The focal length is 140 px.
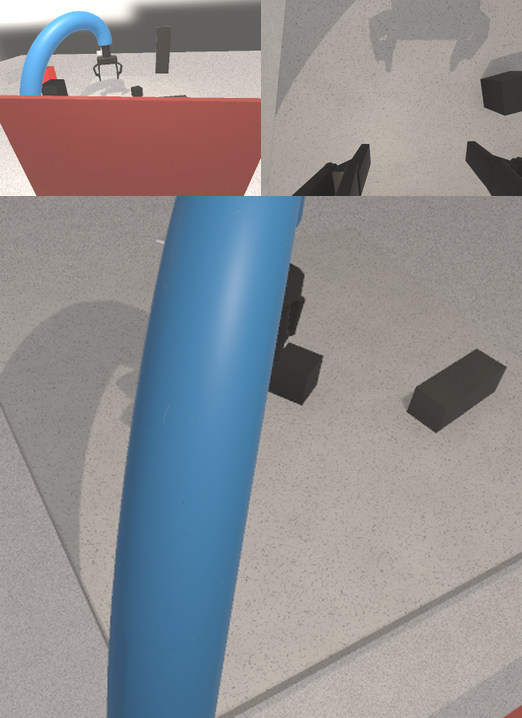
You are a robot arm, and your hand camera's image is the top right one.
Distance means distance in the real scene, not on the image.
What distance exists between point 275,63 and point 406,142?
3.247 ft

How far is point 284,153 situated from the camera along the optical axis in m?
0.29

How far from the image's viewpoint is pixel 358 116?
0.877ft

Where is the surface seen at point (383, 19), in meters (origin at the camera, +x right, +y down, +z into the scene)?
(-0.012, -0.123, 0.238)

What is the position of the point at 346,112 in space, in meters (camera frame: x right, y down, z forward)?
(-0.082, 0.028, 0.267)

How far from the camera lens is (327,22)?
24.2 cm

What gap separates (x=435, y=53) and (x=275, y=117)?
305 mm

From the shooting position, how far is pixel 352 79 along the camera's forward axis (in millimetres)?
256

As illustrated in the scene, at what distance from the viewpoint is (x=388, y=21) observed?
0.780 feet

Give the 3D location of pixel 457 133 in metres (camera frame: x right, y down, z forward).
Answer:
(0.127, 0.069, 0.266)

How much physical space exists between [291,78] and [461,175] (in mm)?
373

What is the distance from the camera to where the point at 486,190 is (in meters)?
0.29

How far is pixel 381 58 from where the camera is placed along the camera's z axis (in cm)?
24.8

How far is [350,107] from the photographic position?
0.869 feet

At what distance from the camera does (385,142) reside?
0.901 feet
